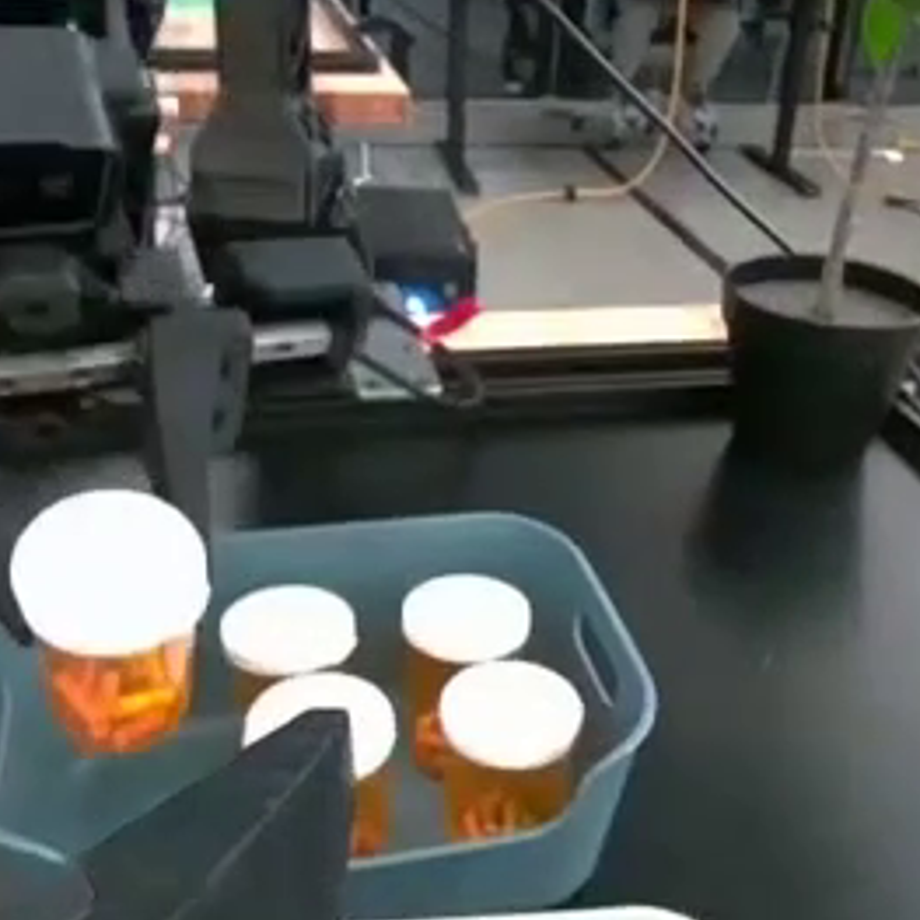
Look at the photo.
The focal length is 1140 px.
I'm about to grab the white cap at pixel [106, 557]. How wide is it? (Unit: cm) 4.5 centimeters
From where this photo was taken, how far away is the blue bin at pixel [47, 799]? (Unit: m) 0.385 meters
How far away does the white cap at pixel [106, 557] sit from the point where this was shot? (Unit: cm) 27.4 centimeters
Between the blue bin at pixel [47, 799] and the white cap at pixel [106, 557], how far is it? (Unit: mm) 153 millimeters
